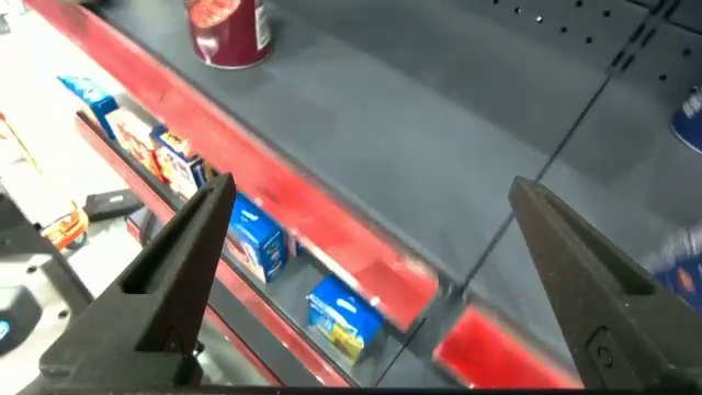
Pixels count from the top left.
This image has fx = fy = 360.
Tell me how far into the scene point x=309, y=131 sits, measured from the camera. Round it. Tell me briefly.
Maybe 0.26m.

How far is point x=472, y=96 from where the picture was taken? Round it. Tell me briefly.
About 0.29m from the camera.

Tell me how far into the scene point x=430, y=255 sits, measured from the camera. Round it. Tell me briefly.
Close to 0.21m.

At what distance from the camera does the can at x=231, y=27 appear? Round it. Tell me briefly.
Maybe 0.26m.

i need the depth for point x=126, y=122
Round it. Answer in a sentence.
The depth is 0.67m.

